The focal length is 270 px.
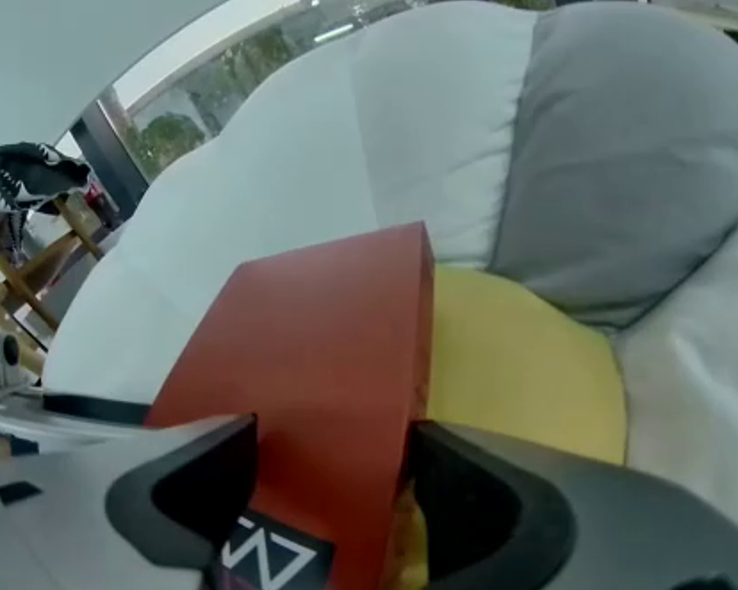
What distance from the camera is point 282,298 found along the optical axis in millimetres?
135

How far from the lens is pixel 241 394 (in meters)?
0.110

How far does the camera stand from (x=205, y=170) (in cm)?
33.8

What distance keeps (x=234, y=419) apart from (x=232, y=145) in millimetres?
403

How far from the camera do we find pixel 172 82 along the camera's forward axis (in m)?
0.565

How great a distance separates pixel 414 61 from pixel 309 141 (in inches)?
6.27

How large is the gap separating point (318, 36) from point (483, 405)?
964 millimetres

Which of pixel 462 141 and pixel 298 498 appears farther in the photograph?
pixel 462 141

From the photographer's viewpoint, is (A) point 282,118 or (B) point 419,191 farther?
(A) point 282,118

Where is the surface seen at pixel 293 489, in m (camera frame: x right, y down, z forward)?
(-0.026, 0.070, 0.082)

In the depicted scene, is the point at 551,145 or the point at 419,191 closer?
the point at 551,145

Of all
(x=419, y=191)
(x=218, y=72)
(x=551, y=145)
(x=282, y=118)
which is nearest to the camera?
(x=551, y=145)

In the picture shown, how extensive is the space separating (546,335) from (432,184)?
0.177 meters

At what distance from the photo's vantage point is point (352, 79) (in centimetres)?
29.1

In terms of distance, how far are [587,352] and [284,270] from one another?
8.20 inches

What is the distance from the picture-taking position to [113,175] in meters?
0.604

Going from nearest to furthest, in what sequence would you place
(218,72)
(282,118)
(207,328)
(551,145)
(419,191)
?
(207,328) → (551,145) → (419,191) → (282,118) → (218,72)

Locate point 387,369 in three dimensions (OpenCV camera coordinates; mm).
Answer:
(7, 29, 101)

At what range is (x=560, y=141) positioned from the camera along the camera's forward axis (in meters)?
0.168

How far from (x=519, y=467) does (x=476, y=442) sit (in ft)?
0.056

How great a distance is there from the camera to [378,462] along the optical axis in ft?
0.266

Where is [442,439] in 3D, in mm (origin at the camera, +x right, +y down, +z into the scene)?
(22, 43, 74)

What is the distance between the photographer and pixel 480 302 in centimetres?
21.8
